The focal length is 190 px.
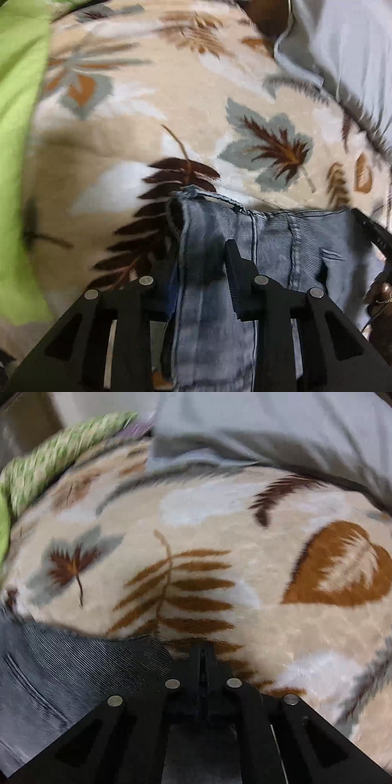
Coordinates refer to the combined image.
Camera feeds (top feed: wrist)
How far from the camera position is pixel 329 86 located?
0.27 metres

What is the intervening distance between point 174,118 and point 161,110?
1.5 cm

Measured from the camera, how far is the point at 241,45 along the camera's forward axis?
0.24 m

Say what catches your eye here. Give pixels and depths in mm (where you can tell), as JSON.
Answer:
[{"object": "pale grey pillow", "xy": [360, 60]}, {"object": "cream plush blanket", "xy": [140, 141], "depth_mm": 149}]

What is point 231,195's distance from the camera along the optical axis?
170mm

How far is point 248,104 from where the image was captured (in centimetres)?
20.5

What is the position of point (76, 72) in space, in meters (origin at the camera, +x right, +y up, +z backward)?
(-0.134, 0.136, -0.139)

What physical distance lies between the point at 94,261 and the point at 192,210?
84 mm

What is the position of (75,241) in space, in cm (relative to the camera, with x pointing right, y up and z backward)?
(-9.2, -3.4, -11.6)

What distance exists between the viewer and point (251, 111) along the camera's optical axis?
204mm

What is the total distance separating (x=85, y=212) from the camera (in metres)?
0.12

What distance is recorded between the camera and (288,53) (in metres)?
0.25

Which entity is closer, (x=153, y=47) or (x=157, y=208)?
(x=157, y=208)

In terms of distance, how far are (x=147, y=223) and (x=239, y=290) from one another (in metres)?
0.09

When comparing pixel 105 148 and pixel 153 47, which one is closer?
pixel 105 148

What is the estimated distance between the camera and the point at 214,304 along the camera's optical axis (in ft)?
0.38

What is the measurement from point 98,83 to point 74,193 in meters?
0.12

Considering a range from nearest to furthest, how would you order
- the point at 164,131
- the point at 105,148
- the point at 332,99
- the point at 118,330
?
the point at 118,330 → the point at 105,148 → the point at 164,131 → the point at 332,99
